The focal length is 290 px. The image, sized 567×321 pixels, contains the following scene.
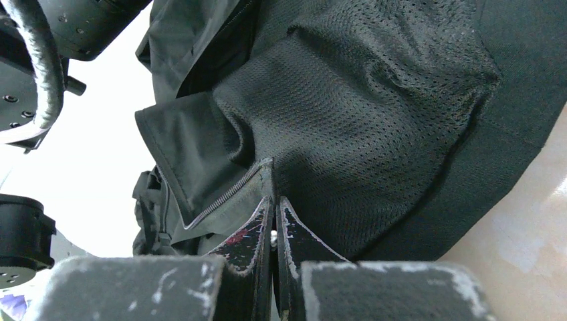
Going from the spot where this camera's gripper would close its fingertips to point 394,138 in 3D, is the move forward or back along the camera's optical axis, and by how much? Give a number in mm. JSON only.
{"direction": "back", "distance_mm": 23}

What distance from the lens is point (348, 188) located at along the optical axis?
5.61 inches

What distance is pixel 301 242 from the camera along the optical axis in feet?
0.28

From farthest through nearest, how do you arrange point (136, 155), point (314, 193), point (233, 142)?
1. point (136, 155)
2. point (233, 142)
3. point (314, 193)

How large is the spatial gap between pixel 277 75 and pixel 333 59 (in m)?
0.04

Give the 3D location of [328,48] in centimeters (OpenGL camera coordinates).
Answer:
(2.4, 6.2, -15.6)

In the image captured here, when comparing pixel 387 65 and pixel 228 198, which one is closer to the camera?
pixel 387 65

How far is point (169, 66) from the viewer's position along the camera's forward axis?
1.300 feet

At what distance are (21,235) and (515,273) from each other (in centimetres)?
45.0

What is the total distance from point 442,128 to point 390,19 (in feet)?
0.18

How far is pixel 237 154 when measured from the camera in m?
0.21

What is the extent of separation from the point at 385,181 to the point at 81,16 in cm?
18.7

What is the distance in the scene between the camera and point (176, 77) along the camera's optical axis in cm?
38.3

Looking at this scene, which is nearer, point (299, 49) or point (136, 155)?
point (299, 49)

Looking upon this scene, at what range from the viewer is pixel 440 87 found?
11.5cm

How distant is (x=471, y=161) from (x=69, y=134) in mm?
803

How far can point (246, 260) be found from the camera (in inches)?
2.84

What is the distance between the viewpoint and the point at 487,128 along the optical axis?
108 millimetres

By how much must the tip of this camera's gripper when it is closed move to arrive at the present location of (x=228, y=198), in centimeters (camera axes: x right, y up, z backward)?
(-3.0, -0.2, -3.1)

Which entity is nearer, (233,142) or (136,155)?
(233,142)

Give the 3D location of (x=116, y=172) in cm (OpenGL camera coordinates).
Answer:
(-44.5, -2.6, -76.4)

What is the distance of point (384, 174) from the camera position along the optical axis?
13.2 cm

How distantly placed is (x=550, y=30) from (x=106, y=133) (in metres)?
0.81

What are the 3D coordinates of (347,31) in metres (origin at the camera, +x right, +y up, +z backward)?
(0.032, 0.066, -0.144)

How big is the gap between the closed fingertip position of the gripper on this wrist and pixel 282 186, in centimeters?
1.6

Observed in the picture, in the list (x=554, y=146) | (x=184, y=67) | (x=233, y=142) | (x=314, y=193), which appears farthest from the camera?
(x=184, y=67)

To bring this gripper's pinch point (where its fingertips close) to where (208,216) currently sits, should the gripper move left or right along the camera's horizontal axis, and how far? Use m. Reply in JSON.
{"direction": "left", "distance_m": 0.047}
